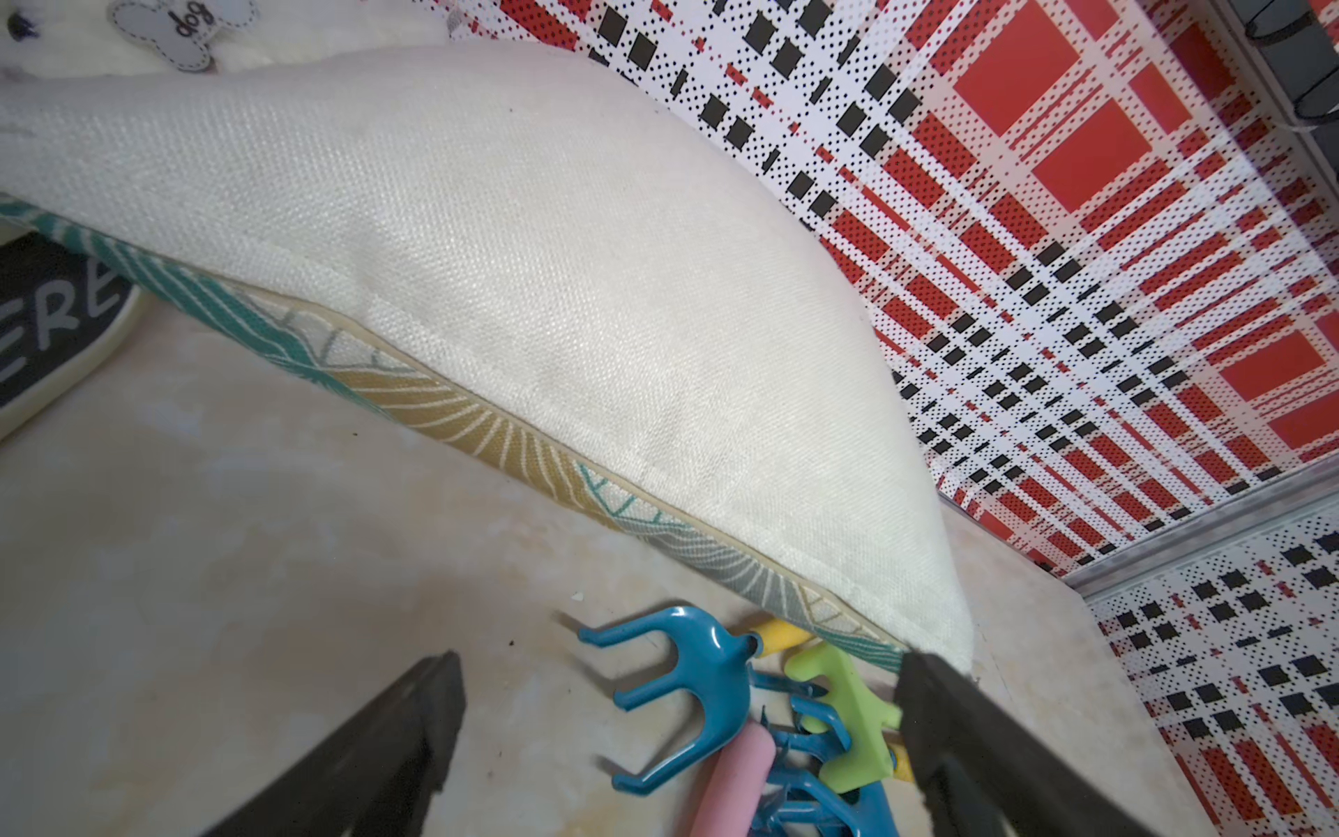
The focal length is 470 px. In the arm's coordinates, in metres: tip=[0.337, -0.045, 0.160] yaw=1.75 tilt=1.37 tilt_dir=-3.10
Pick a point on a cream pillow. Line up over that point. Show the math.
Cream pillow: pixel (453, 224)
Spot straight below the gripper: (455, 826)
Gap right in the image ≈ -0.086 m
Gap up in the image ≈ 0.120 m
Image right, in the arm's axes = (cos(yaw), sin(yaw)) = (cos(1.75), sin(1.75)) = (-0.178, 0.984)
Image up, in the arm's axes = (-sin(yaw), cos(yaw)) = (-0.984, -0.178)
Move = gap right × image right + gap up × image up = -0.086 × (-0.178, 0.984) + 0.120 × (-0.984, -0.178) = (-0.103, -0.106) m
Goal = tip + move = (0.337, -0.045) + (-0.103, -0.106) = (0.234, -0.151) m
Length of the move = √((-0.103)² + (-0.106)²) = 0.148 m
Already lined up (within 0.02 m)? 0.148 ≥ 0.02, so no
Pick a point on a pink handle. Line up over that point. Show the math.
Pink handle: pixel (732, 794)
Spot straight below the gripper: (455, 826)
Gap right in the image ≈ 0.118 m
Gap up in the image ≈ 0.019 m
Image right, in the arm's axes = (cos(yaw), sin(yaw)) = (cos(1.75), sin(1.75)) = (-0.178, 0.984)
Image up, in the arm's axes = (-sin(yaw), cos(yaw)) = (-0.984, -0.178)
Move = gap right × image right + gap up × image up = 0.118 × (-0.178, 0.984) + 0.019 × (-0.984, -0.178) = (-0.040, 0.113) m
Goal = tip + move = (0.337, -0.045) + (-0.040, 0.113) = (0.297, 0.068) m
Length of the move = √((-0.040)² + 0.113²) = 0.120 m
Already lined up (within 0.02 m)? 0.120 ≥ 0.02, so no
